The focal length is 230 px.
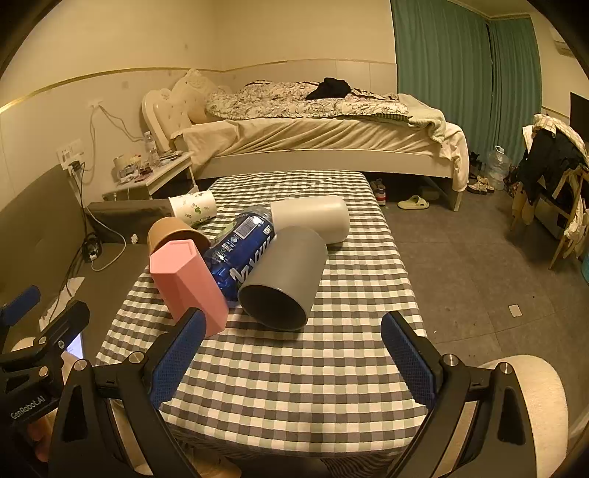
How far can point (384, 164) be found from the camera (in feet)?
3.93

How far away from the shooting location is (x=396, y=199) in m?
1.47

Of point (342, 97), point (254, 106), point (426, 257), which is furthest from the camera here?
point (342, 97)

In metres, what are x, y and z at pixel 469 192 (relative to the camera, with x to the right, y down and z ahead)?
(1.607, -0.500, 1.577)

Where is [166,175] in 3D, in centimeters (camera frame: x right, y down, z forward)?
(-67.0, -37.3, 100.8)

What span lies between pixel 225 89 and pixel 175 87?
976mm

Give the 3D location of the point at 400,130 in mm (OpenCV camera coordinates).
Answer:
(613, -674, 1087)

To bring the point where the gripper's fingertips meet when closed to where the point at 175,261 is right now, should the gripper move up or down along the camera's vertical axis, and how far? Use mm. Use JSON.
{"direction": "up", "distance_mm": 24}

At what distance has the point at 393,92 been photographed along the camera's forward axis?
81.15 inches

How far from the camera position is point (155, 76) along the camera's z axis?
3.532 ft

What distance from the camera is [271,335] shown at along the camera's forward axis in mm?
221

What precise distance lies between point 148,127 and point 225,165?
2.013 feet

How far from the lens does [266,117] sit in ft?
4.07

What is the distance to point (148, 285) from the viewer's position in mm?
283

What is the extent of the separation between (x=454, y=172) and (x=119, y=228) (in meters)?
1.85

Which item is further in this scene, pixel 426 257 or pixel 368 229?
pixel 426 257

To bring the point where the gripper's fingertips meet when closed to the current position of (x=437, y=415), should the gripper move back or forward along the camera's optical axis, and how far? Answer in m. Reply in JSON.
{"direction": "back", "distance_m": 0.089}

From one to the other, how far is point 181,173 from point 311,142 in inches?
31.74

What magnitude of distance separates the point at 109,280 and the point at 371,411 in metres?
0.82

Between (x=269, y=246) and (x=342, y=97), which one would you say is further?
(x=342, y=97)

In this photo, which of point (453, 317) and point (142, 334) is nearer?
point (142, 334)

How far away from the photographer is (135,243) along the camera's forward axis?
743mm

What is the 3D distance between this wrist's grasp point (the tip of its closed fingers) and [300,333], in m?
0.11

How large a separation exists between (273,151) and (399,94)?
1.51 metres

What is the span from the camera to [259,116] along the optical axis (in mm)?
1262

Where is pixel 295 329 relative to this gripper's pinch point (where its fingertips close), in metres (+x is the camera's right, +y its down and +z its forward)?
(0.000, 0.046, 0.085)

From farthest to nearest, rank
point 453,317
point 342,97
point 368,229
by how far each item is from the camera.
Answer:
1. point 342,97
2. point 453,317
3. point 368,229
